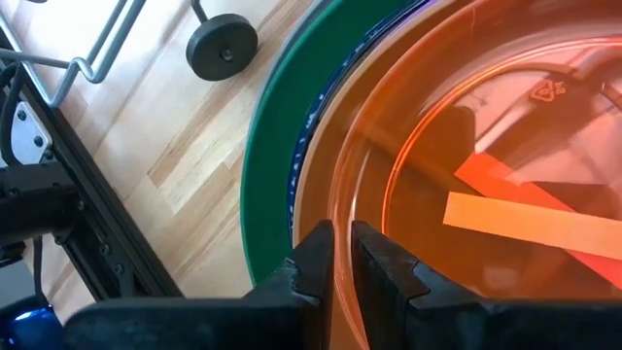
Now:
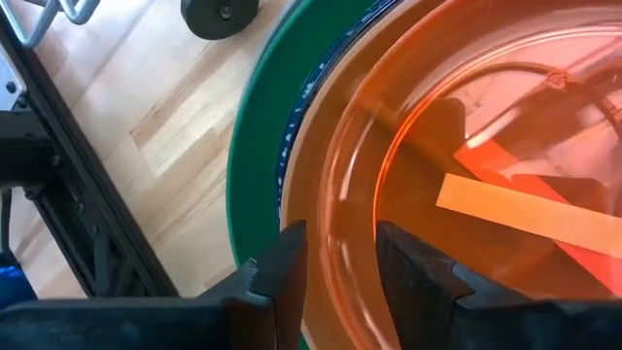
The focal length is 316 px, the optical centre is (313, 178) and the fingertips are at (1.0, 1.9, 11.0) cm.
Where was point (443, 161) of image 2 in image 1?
[446, 179]
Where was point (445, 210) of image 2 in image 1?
[452, 227]
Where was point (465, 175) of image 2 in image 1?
[467, 192]
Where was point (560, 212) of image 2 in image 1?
[567, 220]
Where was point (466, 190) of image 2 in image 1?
[471, 206]
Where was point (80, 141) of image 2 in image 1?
[102, 185]
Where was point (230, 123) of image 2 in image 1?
[240, 156]
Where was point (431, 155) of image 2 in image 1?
[433, 173]
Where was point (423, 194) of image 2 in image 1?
[429, 214]
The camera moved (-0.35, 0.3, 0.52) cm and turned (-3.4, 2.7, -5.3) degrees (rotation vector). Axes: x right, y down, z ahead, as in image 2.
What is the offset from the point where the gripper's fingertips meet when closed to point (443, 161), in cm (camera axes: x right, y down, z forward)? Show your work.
Same point in image 1: (446, 179)
Lens distortion: small
Without the rotation = (446, 179) rotated by (3.4, -2.7, 5.3) degrees = (429, 172)
Parallax in x = 429 - 443 = -14 px
Pixels from centre = 429 - 313 = 116 px
Depth = (focal length * move right - pixels from centre * move ahead) / parallax = (316 * (-0.35) - 116 * 0.52) / (-14) = (-110.6 - 60.32) / (-14) = -170.92 / (-14) = 12.2 cm
Right of the camera = (x - centre x) * depth / focal length = (443 - 313) * 12.2 / 316 = 5.0 cm
Down from the camera = (y - centre y) * depth / focal length = (161 - 178) * 12.2 / 316 = -0.7 cm
From the fingertips = (right, down, depth) - fingertips = (5.0, -0.7, 12.2) - (1.0, 1.9, 11.0) = (4.0, -2.6, 1.2) cm
Between the fingers? no
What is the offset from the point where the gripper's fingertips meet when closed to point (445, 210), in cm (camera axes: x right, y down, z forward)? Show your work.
Same point in image 1: (452, 227)
Lens distortion: small
Without the rotation = (452, 227) rotated by (3.4, -2.7, 5.3) degrees = (429, 219)
Parallax in x = 429 - 445 = -16 px
Pixels from centre = 429 - 313 = 116 px
Depth = (focal length * move right - pixels from centre * move ahead) / parallax = (316 * (-0.35) - 116 * 0.52) / (-16) = (-110.6 - 60.32) / (-16) = -170.92 / (-16) = 10.7 cm
Right of the camera = (x - centre x) * depth / focal length = (445 - 313) * 10.7 / 316 = 4.5 cm
Down from the camera = (y - centre y) * depth / focal length = (210 - 178) * 10.7 / 316 = 1.1 cm
From the fingertips = (right, down, depth) - fingertips = (4.5, 1.1, 10.7) - (1.0, 1.9, 11.0) = (3.5, -0.8, -0.3) cm
Between the fingers? maybe
